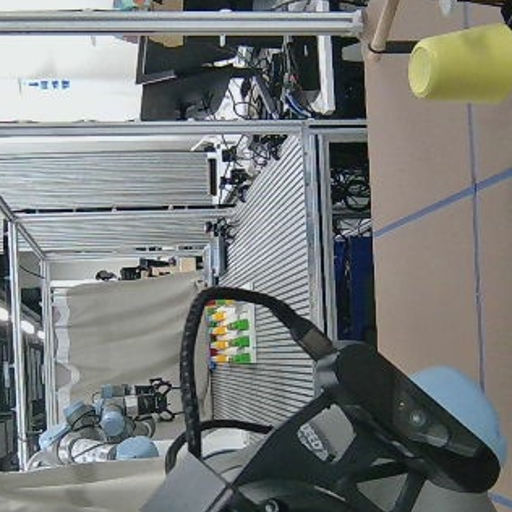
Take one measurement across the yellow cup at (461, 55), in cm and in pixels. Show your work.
True span ≈ 6.5 cm
Endpoints: (457, 32), (469, 100)
Span in the image = √((469 - 457)² + (100 - 32)²) = 69 px
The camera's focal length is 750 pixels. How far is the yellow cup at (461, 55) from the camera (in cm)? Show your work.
Distance from the camera = focal length · true span / span in the image = 750 · 6.5 / 69 = 70.7 cm
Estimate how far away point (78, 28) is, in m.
1.302
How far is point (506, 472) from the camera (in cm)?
93.7
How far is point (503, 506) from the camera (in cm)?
94.5
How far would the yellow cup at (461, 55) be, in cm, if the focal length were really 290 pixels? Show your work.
Distance from the camera = focal length · true span / span in the image = 290 · 6.5 / 69 = 27.3 cm
